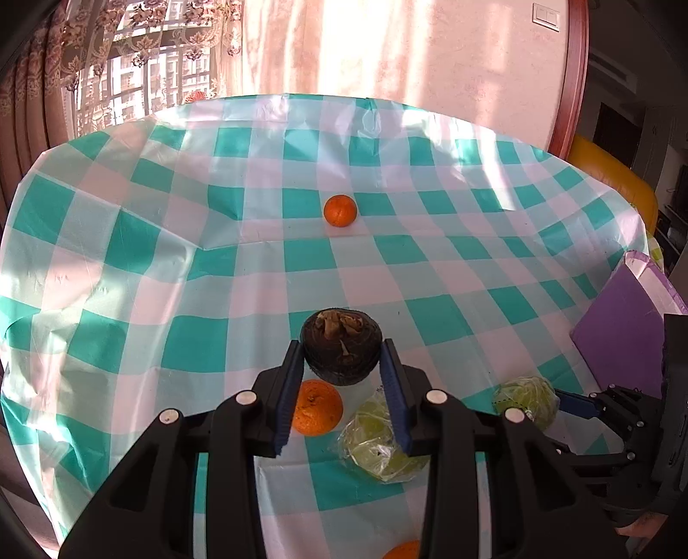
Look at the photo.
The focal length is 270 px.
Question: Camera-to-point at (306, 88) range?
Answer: 72.0cm

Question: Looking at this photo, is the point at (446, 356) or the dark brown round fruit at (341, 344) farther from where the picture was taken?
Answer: the point at (446, 356)

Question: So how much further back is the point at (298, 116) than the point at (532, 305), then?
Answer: 9.9cm

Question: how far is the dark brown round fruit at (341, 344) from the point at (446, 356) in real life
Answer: 14.0cm

